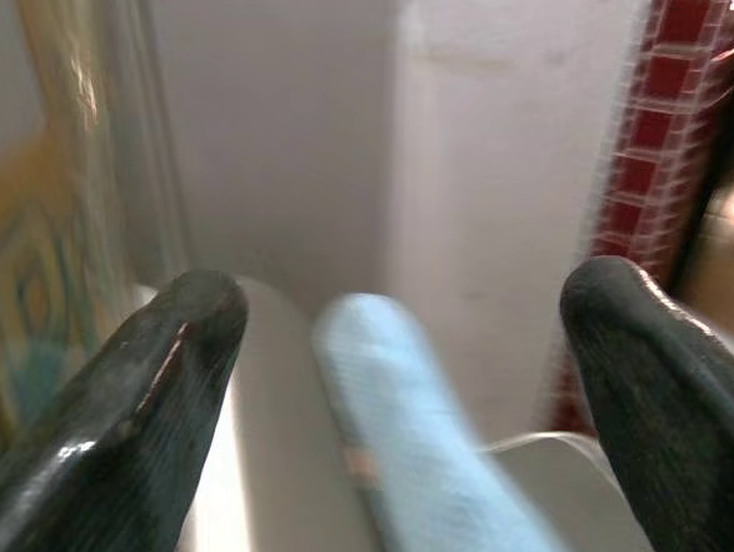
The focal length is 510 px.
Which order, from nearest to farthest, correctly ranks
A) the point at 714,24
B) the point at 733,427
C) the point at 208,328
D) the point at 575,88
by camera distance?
1. the point at 733,427
2. the point at 208,328
3. the point at 714,24
4. the point at 575,88

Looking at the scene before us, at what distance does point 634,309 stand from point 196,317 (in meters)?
0.068

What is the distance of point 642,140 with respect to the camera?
53.5cm

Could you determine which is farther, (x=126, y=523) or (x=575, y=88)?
(x=575, y=88)

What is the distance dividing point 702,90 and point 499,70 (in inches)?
9.11

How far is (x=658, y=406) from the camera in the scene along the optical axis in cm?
7.0

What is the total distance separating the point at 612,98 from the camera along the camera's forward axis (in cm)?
54.3

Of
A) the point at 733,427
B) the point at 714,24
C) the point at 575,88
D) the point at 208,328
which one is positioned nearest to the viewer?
the point at 733,427

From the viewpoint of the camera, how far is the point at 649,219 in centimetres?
56.4

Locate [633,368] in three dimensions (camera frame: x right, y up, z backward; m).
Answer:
(0.040, -0.014, -0.076)

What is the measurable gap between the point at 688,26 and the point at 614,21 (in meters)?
0.075

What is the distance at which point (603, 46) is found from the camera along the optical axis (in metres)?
0.532

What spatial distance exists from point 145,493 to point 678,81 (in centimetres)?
58.1

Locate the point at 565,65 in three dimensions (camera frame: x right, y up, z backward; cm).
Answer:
(22.8, 24.1, -56.9)

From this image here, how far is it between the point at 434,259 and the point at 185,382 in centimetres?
78.7

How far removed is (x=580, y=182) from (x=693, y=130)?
0.129m

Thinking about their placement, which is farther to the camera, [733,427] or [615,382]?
[615,382]

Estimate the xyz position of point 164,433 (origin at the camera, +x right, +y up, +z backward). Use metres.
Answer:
(-0.026, -0.020, -0.065)

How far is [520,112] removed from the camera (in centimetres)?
62.9

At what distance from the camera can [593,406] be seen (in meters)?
0.088

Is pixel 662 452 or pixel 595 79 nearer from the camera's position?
pixel 662 452

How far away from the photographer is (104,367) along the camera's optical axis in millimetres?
65

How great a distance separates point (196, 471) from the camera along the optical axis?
3.07 inches
